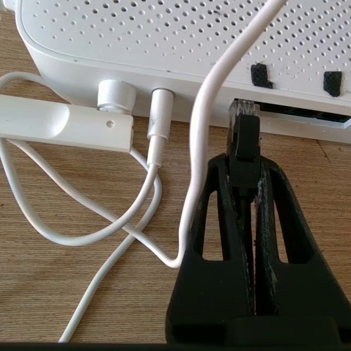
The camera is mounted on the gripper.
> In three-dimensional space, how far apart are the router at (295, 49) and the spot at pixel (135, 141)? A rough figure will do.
0.10 meters.
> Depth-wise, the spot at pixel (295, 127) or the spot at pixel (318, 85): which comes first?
The spot at pixel (318, 85).
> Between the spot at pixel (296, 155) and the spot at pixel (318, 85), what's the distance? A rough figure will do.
0.05 meters.
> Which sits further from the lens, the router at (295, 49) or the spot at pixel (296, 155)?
The spot at pixel (296, 155).
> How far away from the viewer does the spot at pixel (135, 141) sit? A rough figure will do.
0.18 meters.
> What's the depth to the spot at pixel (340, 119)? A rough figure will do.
0.17 meters.
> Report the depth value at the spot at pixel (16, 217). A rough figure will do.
0.16 meters.
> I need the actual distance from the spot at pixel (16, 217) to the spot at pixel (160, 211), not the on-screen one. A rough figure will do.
0.07 meters.
